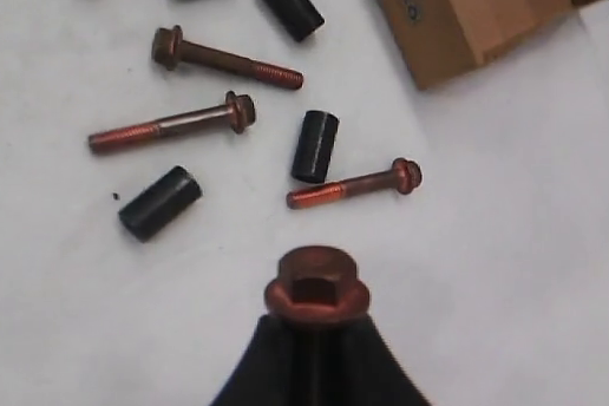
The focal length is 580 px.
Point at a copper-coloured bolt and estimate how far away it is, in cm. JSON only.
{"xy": [318, 292], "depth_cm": 10.1}
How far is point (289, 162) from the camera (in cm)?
29.7
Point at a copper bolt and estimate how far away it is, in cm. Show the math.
Pixel: (236, 113)
Opposite edges: (104, 131), (254, 109)
Size in the image = sqrt((254 - 104)**2 + (131 - 109)**2) = 152 px
Real size ~ 6.7 cm
Depth = focal length * real size / size in the image = 580 * 6.7 / 152 = 25.6 cm
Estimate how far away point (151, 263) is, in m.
0.265
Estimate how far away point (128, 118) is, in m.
0.263
